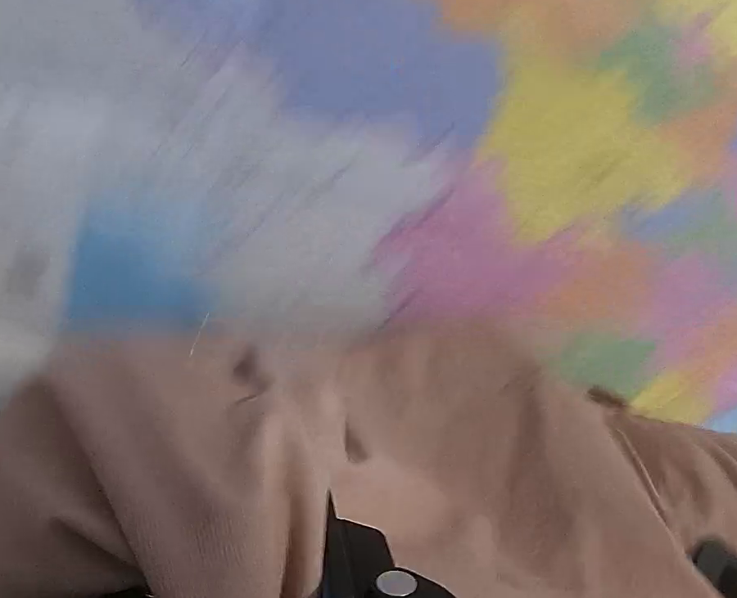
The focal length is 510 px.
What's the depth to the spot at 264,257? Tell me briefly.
It's 27.6 cm away.
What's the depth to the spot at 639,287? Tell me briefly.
It's 29.1 cm away.
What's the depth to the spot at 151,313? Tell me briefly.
It's 28.4 cm away.
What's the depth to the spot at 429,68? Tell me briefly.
It's 24.3 cm away.
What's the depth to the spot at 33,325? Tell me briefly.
It's 28.1 cm away.
